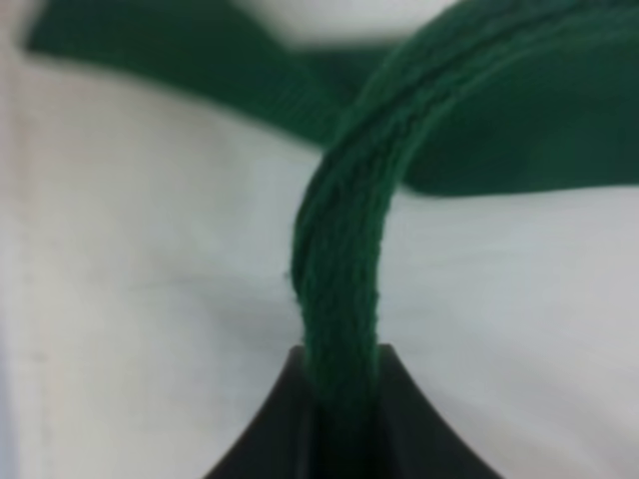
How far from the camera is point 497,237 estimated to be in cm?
18.1

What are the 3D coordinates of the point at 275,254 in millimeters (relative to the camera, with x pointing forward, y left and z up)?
(177, 15, -3)

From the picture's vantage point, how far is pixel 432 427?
3.54 inches

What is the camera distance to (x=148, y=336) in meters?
0.178

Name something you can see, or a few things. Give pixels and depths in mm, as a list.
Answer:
- cream cloth (151, 278): 175 mm

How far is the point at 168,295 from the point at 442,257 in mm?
82

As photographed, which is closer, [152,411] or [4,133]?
[4,133]

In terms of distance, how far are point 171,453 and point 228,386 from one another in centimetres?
3.1

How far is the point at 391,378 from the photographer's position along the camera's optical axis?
4.11 inches

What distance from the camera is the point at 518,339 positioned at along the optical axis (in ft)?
0.626

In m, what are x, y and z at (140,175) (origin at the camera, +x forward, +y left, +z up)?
(0.169, 0.051, 0.019)

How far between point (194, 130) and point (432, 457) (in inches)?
4.50

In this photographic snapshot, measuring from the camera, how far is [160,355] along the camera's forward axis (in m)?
0.180

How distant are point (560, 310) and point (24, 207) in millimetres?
159

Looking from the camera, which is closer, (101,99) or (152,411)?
(101,99)

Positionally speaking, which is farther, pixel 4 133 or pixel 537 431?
pixel 537 431

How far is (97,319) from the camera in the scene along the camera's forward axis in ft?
0.578

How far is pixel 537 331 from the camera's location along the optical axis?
0.190 metres
